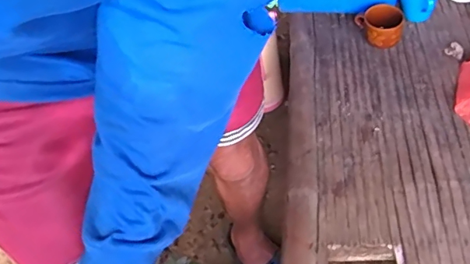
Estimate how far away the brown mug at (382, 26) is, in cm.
98.5
